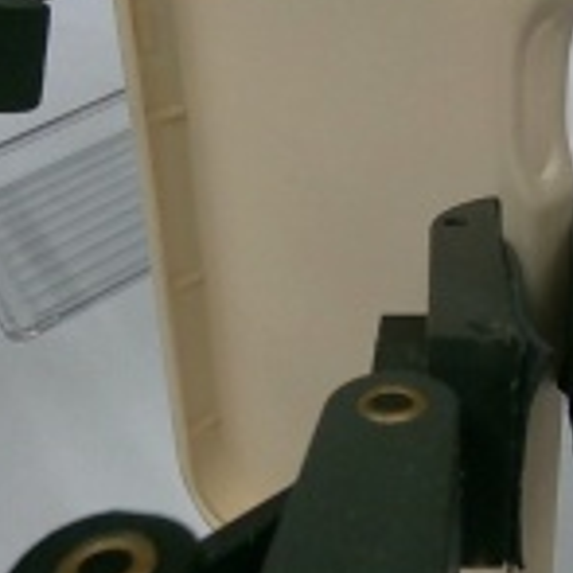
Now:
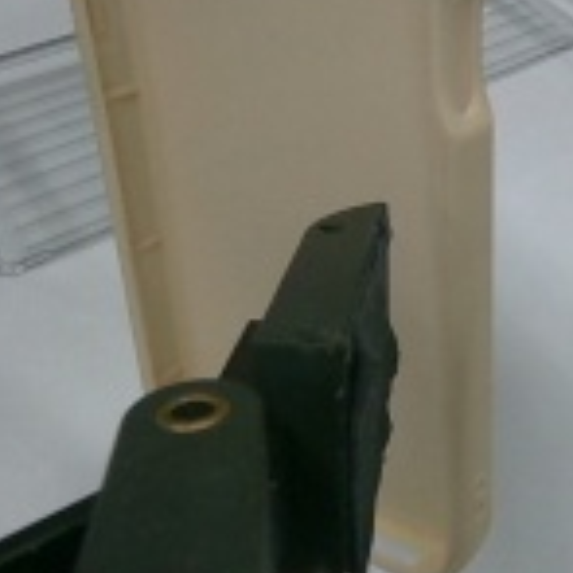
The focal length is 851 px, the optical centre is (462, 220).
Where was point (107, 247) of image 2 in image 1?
[106, 305]
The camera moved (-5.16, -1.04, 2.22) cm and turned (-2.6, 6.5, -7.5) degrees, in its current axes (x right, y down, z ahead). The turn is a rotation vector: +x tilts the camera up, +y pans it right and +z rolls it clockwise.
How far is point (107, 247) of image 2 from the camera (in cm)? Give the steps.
In image 1: (106, 305)
Lens distortion: small
With the camera's turn undone = (106, 305) rotated by (2.6, -6.5, 7.5) degrees = (-19, 214)
Disparity in x = -19 - 107 = -126 px
Pixels from centre = -19 - 462 = -481 px
Depth = (focal length · move right - pixels from centre · move ahead) / disparity = (851 · (-5.16) - (-481) · 2.22) / (-126) = (-4391.16 - (-1067.82)) / (-126) = -3323.34 / (-126) = 26.4 cm
